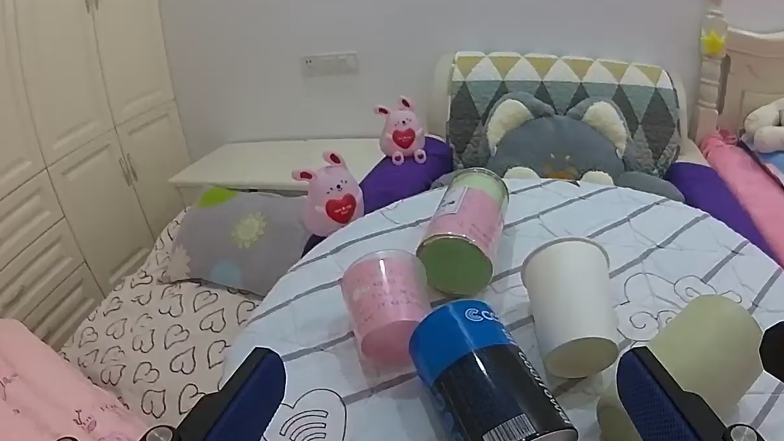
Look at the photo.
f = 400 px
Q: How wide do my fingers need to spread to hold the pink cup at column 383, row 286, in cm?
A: about 5.6 centimeters
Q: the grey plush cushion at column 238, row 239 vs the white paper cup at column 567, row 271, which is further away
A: the grey plush cushion
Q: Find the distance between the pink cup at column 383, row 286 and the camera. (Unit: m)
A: about 0.281 meters
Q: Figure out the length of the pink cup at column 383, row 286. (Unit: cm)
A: about 8.5 centimeters
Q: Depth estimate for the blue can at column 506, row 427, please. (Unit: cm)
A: about 17.7 centimeters
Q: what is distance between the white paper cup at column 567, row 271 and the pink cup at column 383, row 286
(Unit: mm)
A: about 131 millimeters
